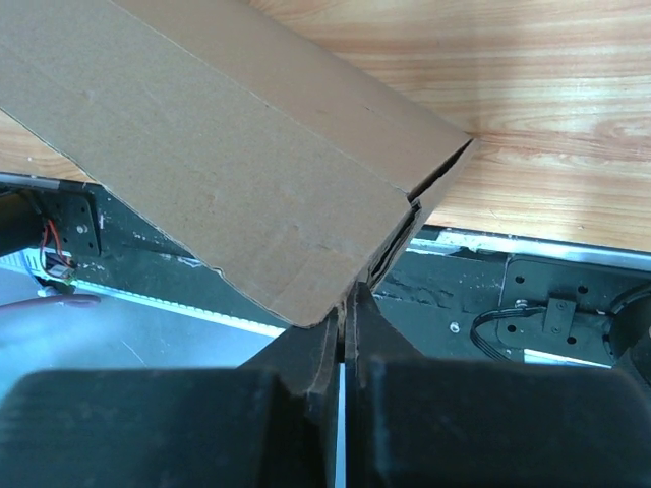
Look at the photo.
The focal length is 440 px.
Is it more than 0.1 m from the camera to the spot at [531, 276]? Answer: yes
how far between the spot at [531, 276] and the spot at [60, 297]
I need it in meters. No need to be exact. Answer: around 0.53 m
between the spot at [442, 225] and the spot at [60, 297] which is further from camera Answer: the spot at [60, 297]
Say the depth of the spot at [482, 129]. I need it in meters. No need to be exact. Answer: around 0.29 m
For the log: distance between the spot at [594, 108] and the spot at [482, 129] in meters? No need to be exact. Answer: around 0.07 m
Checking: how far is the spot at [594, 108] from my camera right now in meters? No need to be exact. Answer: around 0.26 m
